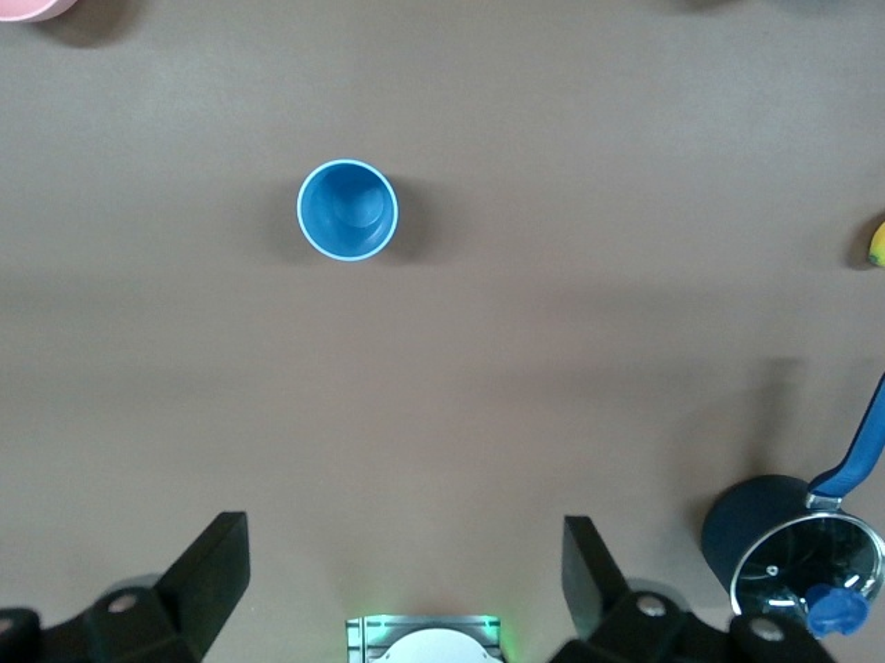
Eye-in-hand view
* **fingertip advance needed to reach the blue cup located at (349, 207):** 14.8 in
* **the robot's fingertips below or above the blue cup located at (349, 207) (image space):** below
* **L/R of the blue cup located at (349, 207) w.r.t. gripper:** left
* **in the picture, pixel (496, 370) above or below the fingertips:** above
